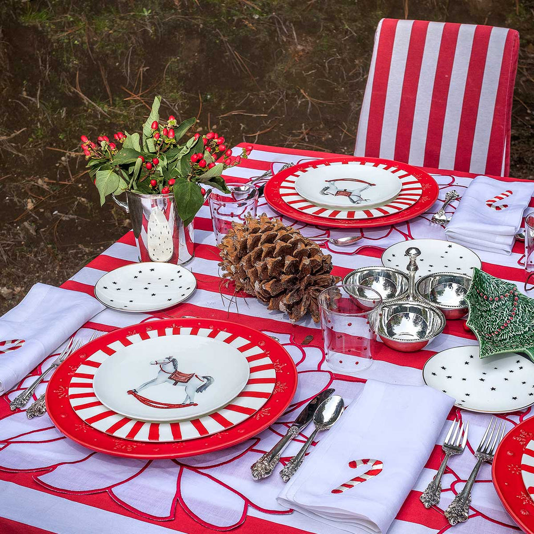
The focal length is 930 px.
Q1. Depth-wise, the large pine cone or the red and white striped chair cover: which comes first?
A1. The large pine cone is nearer.

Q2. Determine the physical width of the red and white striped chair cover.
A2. Looks like 0.39 m.

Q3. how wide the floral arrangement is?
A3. Maybe 0.28 m.

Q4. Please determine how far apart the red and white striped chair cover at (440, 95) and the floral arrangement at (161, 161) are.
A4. Just about 1.03 m.

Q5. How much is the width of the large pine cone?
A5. The large pine cone: about 0.12 m.

